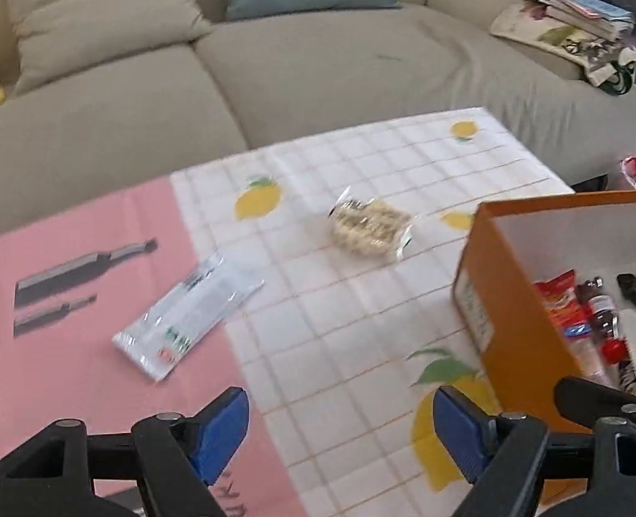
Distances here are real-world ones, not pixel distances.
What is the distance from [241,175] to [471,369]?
14.19 inches

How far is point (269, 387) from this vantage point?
0.361 metres

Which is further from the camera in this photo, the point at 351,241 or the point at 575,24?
the point at 575,24

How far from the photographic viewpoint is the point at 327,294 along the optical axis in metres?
0.430

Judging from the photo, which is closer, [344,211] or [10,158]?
[344,211]

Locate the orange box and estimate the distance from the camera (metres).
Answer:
(508, 334), 0.322 metres

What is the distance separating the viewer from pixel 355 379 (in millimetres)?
366

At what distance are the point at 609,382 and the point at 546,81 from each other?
0.781m

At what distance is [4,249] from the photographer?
1.586 feet

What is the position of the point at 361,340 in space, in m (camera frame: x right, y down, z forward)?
(0.038, 0.071, 0.393)

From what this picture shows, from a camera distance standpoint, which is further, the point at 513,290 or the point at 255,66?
the point at 255,66

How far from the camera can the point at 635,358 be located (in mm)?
294

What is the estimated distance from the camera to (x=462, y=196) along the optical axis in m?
0.537

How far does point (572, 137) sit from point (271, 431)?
906 millimetres

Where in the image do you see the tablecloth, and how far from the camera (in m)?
(332,319), 0.409 m

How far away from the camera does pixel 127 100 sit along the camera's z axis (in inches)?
28.05

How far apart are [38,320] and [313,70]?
1.989ft

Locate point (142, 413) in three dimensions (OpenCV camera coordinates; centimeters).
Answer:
(-14.4, 12.4, 34.0)

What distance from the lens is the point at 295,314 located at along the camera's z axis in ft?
1.353
